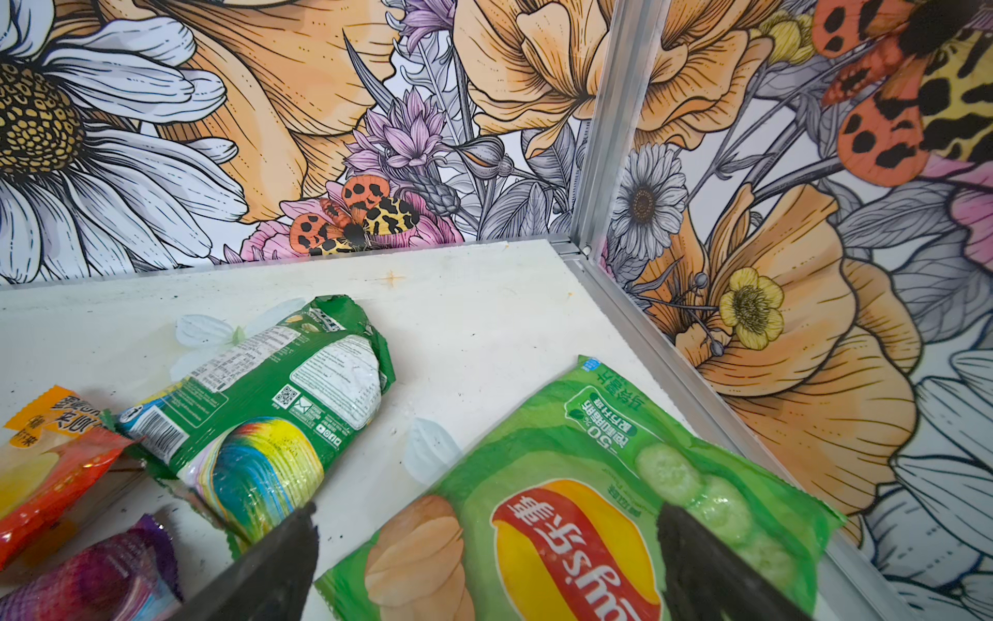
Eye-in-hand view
- If you guide a person facing the camera toward the green packet @ 250,428 by clock directions, with 12 straight ahead, is it closer to 3 o'clock or 9 o'clock?
Options: 3 o'clock | 9 o'clock
- 3 o'clock
- A horizontal line sweeps up the photo from the bottom edge. Which of the purple packet @ 119,580 or the green packet @ 250,428 does it touch first?
Options: the green packet | the purple packet
- the purple packet
